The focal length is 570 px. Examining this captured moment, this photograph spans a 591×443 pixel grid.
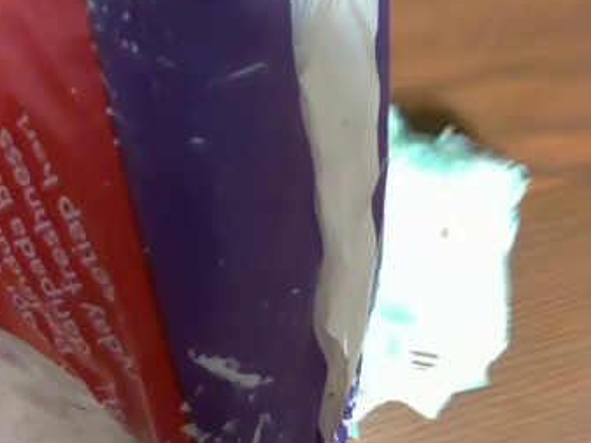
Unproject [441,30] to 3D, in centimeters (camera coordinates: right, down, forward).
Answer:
(5.9, -7.8, 24.3)

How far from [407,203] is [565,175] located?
0.107 metres

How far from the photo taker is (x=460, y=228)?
0.202 meters

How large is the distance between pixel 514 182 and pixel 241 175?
0.181 m

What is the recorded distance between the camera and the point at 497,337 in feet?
0.705

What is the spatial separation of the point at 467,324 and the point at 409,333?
0.80 inches

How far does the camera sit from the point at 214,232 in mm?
52

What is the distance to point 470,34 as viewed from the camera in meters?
0.248

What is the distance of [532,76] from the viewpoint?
0.848ft

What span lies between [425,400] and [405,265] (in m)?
0.056

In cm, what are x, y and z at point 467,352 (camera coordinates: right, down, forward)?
(6.2, 4.8, 21.2)

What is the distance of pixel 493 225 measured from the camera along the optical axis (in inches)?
8.11

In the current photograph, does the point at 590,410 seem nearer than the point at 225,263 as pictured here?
No

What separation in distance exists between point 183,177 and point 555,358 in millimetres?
272

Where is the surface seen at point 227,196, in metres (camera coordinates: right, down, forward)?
(-0.006, -0.002, 0.053)

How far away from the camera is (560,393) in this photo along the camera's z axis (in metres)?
0.282

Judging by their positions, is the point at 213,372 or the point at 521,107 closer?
the point at 213,372

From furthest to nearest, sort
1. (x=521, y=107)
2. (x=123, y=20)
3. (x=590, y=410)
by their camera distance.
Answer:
(x=590, y=410) > (x=521, y=107) > (x=123, y=20)

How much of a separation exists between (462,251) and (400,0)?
0.346 ft

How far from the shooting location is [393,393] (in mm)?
215

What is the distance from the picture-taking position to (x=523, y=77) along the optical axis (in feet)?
0.844

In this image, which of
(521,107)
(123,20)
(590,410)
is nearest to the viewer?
(123,20)
